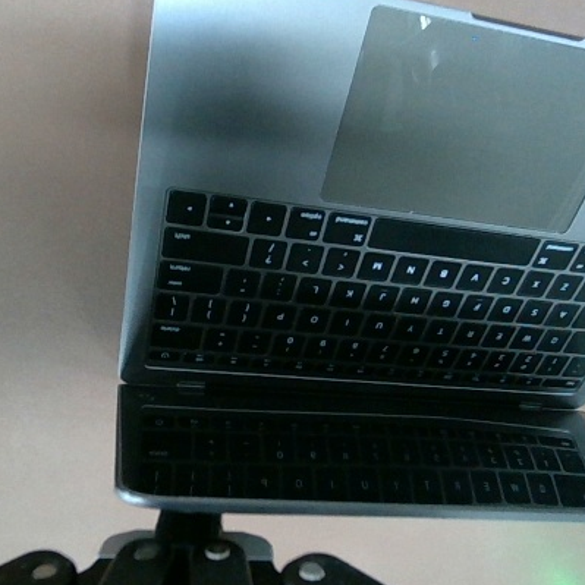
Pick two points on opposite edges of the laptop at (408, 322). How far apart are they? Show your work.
True size ≈ 21.4 cm
Edge pixels: (404, 513), (416, 1)
Apparent size = sqrt((416 - 404)^2 + (513 - 1)^2) = 512 px
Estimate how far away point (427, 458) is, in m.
0.278
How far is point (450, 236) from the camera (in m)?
0.283
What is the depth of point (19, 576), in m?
0.106
